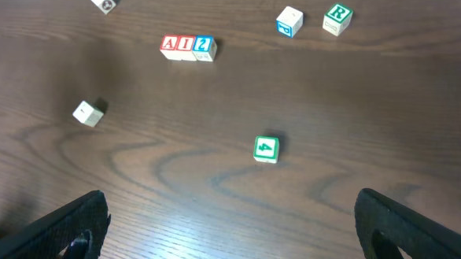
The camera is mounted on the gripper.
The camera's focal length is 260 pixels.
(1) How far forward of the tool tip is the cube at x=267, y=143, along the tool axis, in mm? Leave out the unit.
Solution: 222
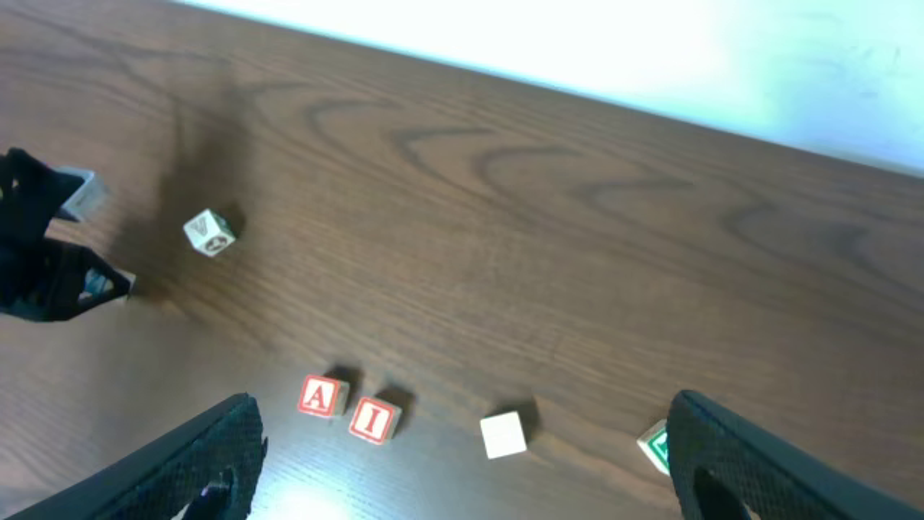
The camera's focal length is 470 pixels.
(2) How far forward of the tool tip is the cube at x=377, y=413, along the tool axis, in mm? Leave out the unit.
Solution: 224
